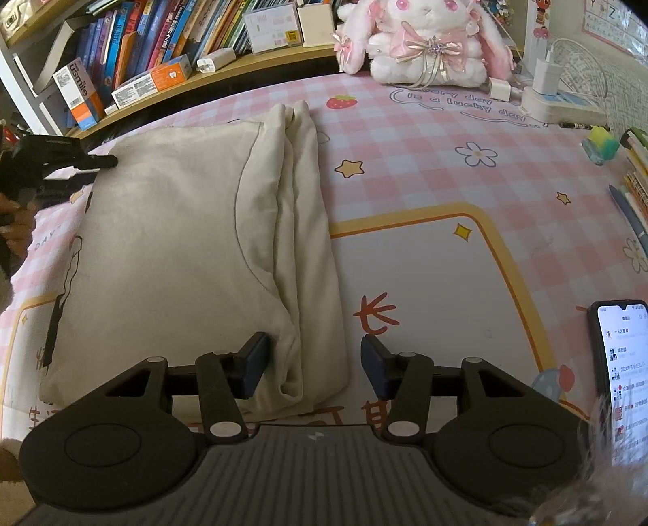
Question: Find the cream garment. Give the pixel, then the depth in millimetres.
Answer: column 170, row 251, 202 millimeters

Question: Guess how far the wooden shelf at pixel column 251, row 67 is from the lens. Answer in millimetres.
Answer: 387

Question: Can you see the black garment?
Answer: No.

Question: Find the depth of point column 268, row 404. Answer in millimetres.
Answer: 136

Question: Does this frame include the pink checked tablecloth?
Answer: Yes.

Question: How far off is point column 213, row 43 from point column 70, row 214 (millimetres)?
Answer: 360

